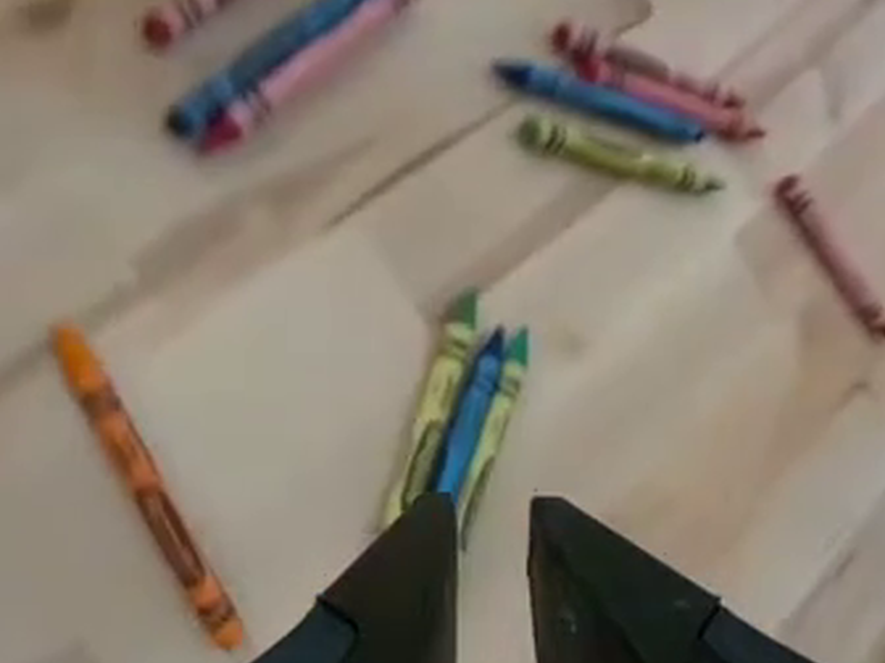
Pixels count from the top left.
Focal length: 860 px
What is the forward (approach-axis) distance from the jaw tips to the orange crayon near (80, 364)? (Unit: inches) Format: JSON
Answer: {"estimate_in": 3.9}
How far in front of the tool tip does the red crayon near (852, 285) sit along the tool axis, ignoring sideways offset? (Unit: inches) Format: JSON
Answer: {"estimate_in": 10.2}
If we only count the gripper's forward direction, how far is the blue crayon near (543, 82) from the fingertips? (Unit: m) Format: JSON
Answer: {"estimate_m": 0.204}
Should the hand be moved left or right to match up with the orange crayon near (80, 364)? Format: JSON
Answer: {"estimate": "left"}
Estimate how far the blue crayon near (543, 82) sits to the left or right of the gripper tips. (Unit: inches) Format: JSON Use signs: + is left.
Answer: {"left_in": -1.2}
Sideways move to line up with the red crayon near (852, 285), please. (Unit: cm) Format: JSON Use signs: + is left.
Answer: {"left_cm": -17.4}
